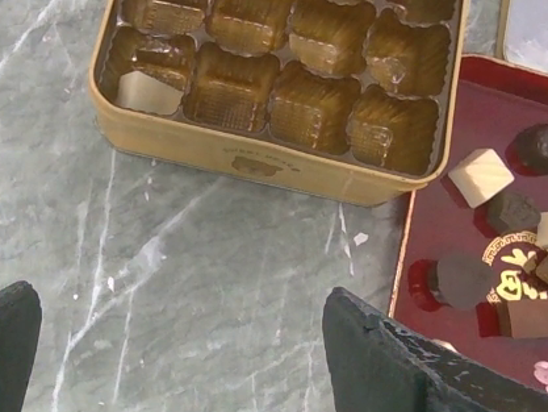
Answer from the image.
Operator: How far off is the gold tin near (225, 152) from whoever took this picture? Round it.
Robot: 29 cm
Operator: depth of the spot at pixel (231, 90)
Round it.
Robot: 32 cm
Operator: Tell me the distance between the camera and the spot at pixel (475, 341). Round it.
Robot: 34 cm
